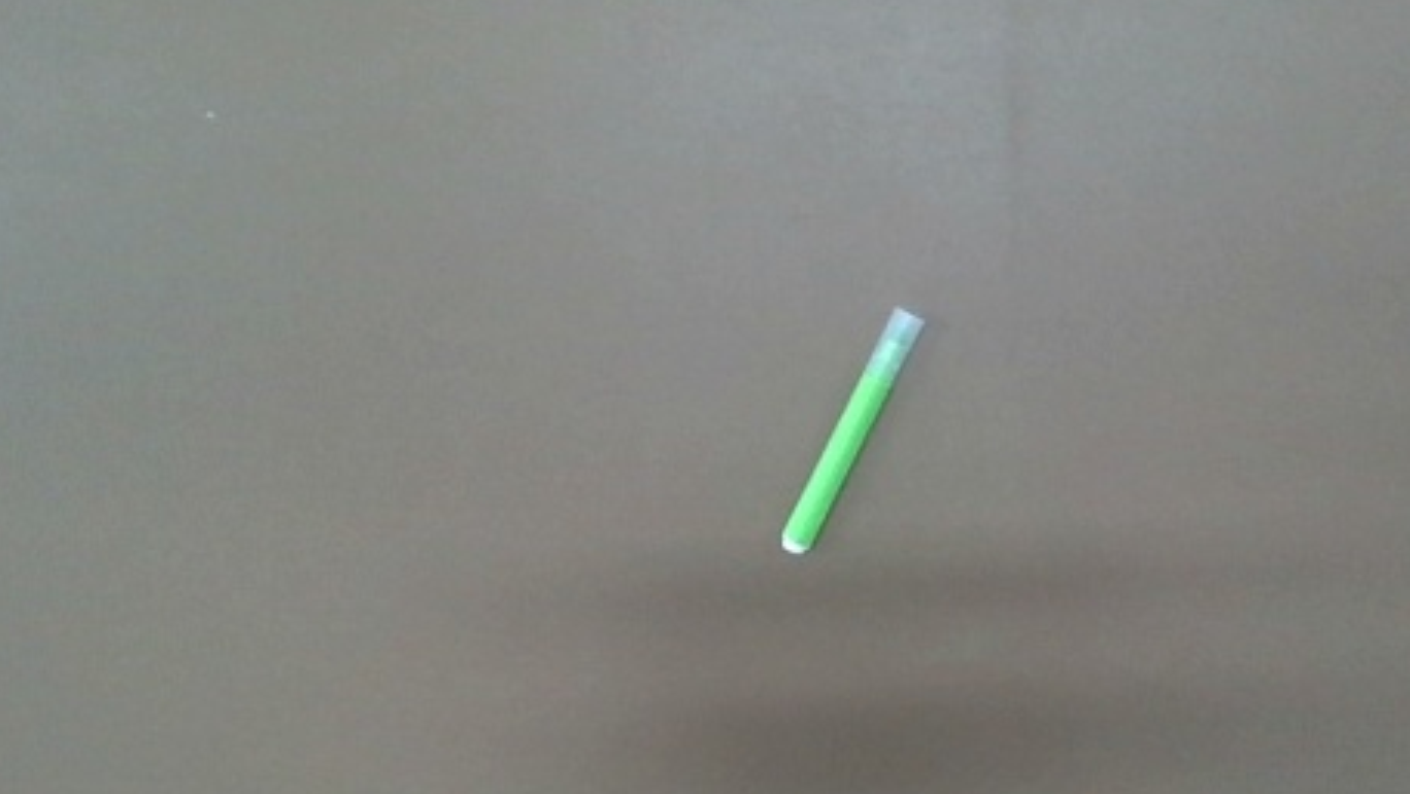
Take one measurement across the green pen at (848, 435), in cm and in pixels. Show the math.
Real span ≈ 13.3 cm
Opposite edges: (792, 550), (910, 312)
Apparent span = √((910 - 792)² + (550 - 312)²) = 266 px
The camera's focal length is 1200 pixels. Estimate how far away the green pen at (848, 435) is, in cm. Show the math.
Distance = focal length × real span / apparent span = 1200 × 13.3 / 266 = 60.0 cm
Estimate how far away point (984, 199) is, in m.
0.573
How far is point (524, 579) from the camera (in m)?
0.628
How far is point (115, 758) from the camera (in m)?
0.665
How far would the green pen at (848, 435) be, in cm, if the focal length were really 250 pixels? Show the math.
Distance = focal length × real span / apparent span = 250 × 13.3 / 266 = 12.5 cm
